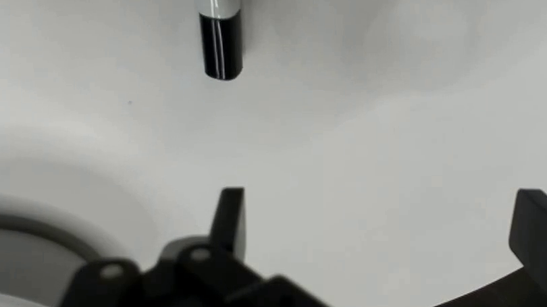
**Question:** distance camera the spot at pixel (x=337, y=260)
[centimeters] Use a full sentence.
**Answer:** The spot at pixel (x=337, y=260) appears at a camera distance of 40.5cm.

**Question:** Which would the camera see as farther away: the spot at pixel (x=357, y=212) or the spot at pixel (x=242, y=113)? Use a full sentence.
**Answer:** Between the spot at pixel (x=357, y=212) and the spot at pixel (x=242, y=113), the more distant from the lens is the spot at pixel (x=357, y=212).

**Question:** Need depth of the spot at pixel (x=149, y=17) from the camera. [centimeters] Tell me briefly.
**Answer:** The spot at pixel (x=149, y=17) is at a depth of 24.1cm.

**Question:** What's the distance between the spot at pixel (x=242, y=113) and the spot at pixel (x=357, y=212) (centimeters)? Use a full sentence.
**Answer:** Measured point to point, the spot at pixel (x=242, y=113) and the spot at pixel (x=357, y=212) are 12.6cm apart.

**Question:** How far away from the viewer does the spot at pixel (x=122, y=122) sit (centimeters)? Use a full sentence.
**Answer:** The distance between the camera and the spot at pixel (x=122, y=122) comes out to 29.1cm.

